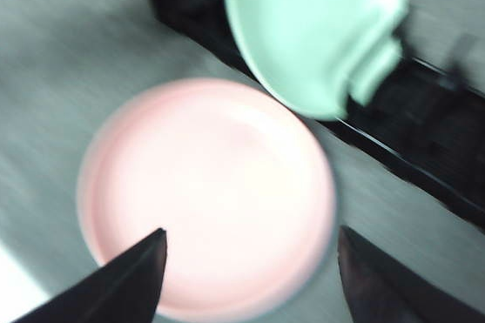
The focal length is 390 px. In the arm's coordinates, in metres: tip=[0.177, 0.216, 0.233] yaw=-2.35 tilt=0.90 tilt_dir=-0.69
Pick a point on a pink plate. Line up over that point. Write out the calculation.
Pink plate: pixel (210, 199)
Spot straight below the gripper: (279, 320)
Gap right in the picture ≈ -0.058 m
Gap up in the picture ≈ 0.096 m
Picture right, in the arm's axes = (cos(yaw), sin(yaw)) = (cos(-2.35), sin(-2.35)) = (-0.703, -0.711)
Picture up, in the arm's axes = (-sin(yaw), cos(yaw)) = (0.711, -0.703)
Move = gap right × picture right + gap up × picture up = -0.058 × (-0.703, -0.711) + 0.096 × (0.711, -0.703) = (0.109, -0.026) m
Goal = tip + move = (0.177, 0.216) + (0.109, -0.026) = (0.286, 0.190) m
Length of the move = √(0.109² + (-0.026)²) = 0.112 m
Already lined up (within 0.02 m)? 0.112 ≥ 0.02, so no
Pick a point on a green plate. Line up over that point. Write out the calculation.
Green plate: pixel (315, 17)
Spot straight below the gripper: (279, 320)
Gap right in the picture ≈ 0.043 m
Gap up in the picture ≈ 0.247 m
Picture right, in the arm's axes = (cos(yaw), sin(yaw)) = (cos(-2.35), sin(-2.35)) = (-0.703, -0.711)
Picture up, in the arm's axes = (-sin(yaw), cos(yaw)) = (0.711, -0.703)
Move = gap right × picture right + gap up × picture up = 0.043 × (-0.703, -0.711) + 0.247 × (0.711, -0.703) = (0.145, -0.204) m
Goal = tip + move = (0.177, 0.216) + (0.145, -0.204) = (0.322, 0.012) m
Length of the move = √(0.145² + (-0.204)²) = 0.250 m
Already lined up (within 0.02 m)? 0.250 ≥ 0.02, so no
